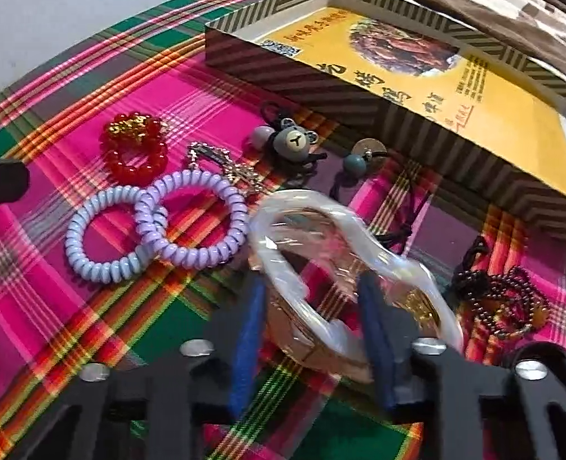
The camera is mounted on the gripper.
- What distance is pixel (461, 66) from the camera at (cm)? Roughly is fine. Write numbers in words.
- twenty-nine centimetres
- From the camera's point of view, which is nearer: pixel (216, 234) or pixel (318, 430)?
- pixel (318, 430)
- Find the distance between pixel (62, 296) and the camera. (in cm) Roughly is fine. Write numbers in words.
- fourteen centimetres
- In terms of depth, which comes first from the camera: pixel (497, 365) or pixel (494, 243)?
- pixel (497, 365)
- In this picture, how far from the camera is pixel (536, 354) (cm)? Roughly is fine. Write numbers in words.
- thirteen centimetres
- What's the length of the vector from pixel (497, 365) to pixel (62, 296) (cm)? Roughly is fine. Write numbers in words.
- twenty-one centimetres
